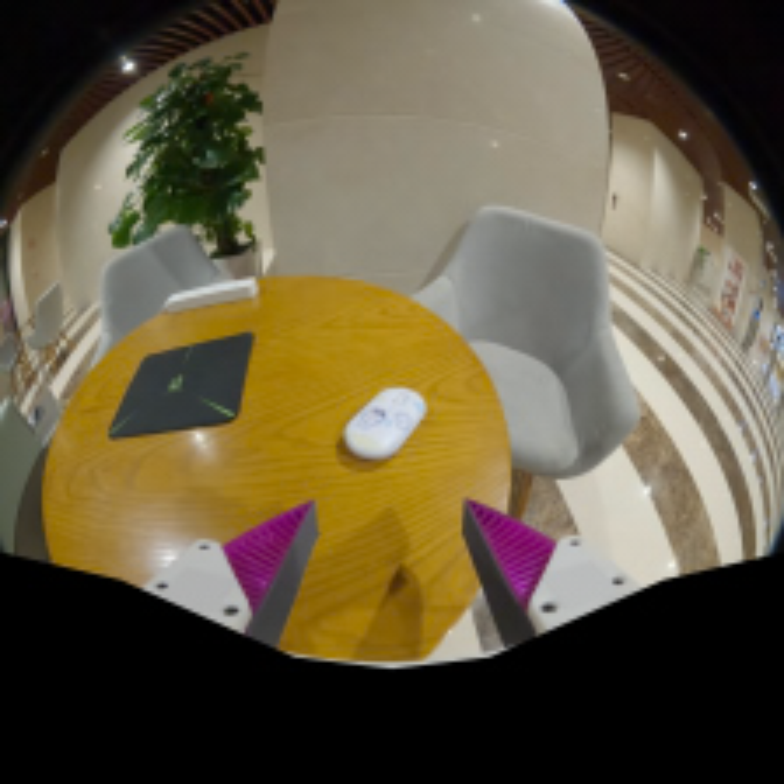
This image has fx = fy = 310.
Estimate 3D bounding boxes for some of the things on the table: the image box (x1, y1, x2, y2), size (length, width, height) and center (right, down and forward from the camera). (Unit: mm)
- white computer mouse: [343, 388, 427, 458]; [101, 58, 24]; [-5, 34, 328] mm

